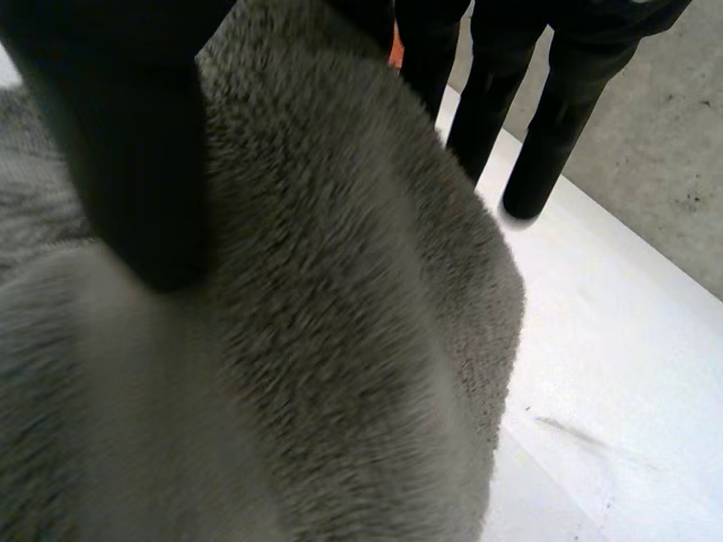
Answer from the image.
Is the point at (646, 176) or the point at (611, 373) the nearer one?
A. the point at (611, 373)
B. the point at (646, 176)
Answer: A
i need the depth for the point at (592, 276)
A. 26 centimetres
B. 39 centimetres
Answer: B
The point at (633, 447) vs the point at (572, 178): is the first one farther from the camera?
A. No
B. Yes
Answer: A
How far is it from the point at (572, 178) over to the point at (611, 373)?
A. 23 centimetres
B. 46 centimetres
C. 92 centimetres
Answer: B
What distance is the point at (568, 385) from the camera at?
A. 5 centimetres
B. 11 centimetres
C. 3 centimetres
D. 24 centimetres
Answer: D
